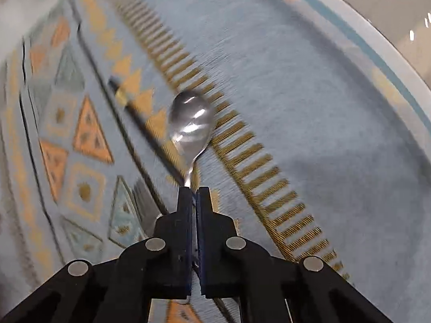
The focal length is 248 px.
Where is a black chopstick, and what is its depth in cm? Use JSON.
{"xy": [142, 124], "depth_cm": 21.1}
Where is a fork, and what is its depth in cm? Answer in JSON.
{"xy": [142, 201], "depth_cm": 19.2}
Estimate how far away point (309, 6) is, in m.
0.190
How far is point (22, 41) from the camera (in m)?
0.379
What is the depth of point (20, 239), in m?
0.230
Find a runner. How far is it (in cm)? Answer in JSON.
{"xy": [325, 109], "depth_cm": 16.1}
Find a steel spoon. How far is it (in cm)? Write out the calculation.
Position in the image: (191, 120)
Opposite edges: (168, 132), (208, 143)
Size in the image = sqrt((208 - 168)**2 + (143 - 132)**2) = 41 px
Physical size ~ 3.4 cm
Depth = focal length * physical size / size in the image = 248 * 3.4 / 41 = 20.6 cm
